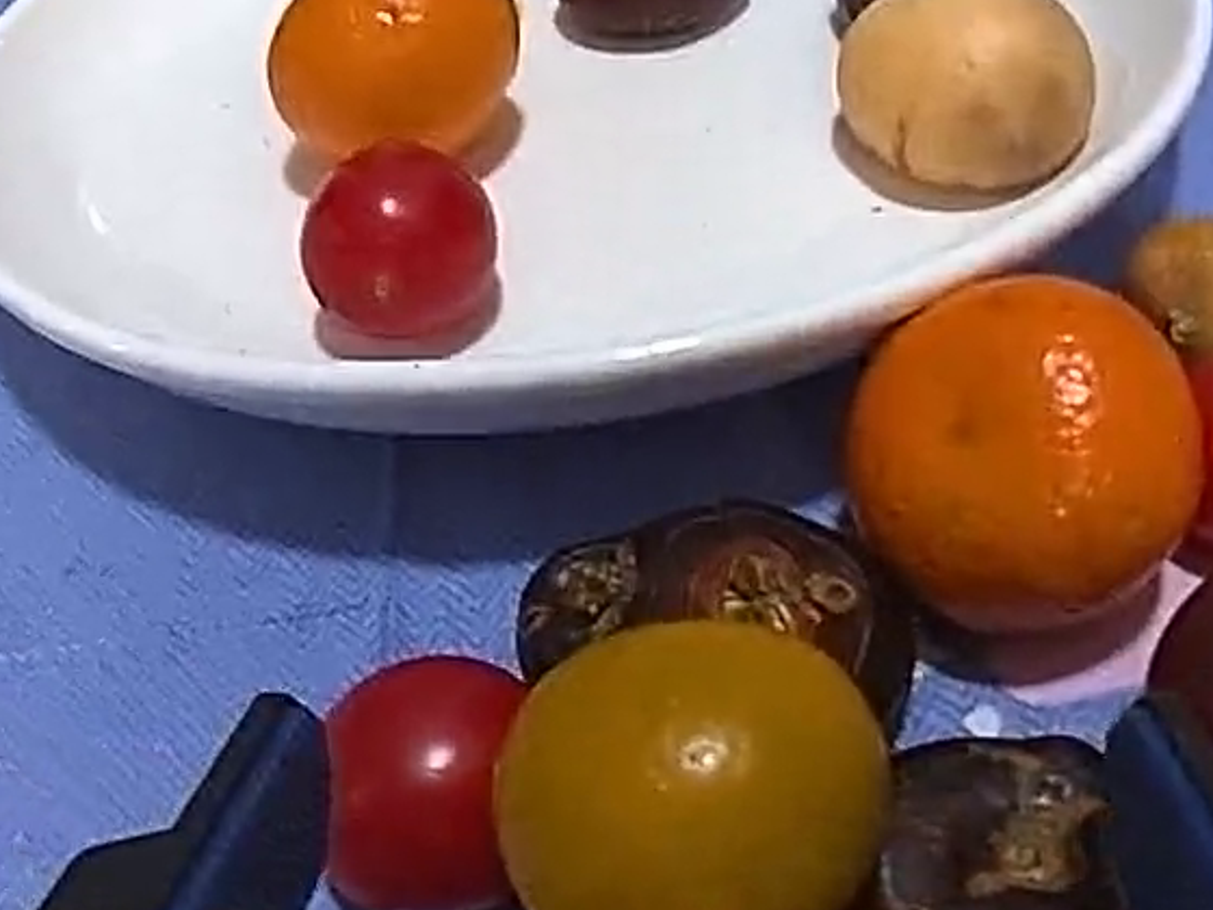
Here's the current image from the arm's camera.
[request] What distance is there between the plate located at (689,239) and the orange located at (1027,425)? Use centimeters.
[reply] About 9.1 cm
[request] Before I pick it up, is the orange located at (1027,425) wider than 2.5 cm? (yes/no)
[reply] Yes
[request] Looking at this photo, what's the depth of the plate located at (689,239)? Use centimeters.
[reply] About 22.9 cm
